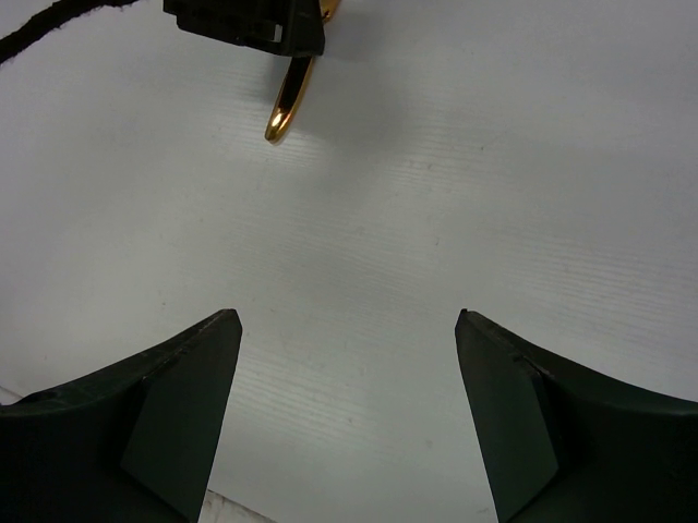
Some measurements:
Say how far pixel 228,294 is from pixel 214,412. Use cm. About 21.0 centimetres, straight-line.
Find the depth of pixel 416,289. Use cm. Roughly 28.6 centimetres from the viewpoint.
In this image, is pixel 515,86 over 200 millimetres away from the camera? yes
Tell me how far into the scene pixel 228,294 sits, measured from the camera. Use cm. Pixel 228,294 sits about 32.5 centimetres away.
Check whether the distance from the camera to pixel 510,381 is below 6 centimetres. no
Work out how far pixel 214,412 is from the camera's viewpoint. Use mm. 122 millimetres or so.
